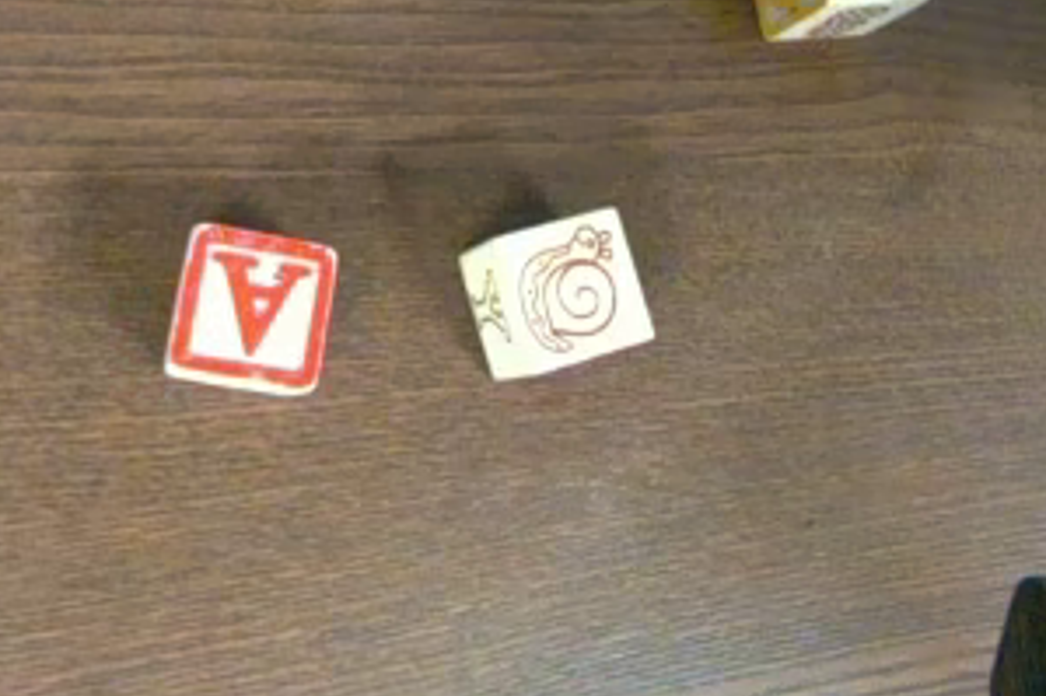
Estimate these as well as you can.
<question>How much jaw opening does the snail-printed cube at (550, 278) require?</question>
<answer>Looks like 3.6 cm.</answer>
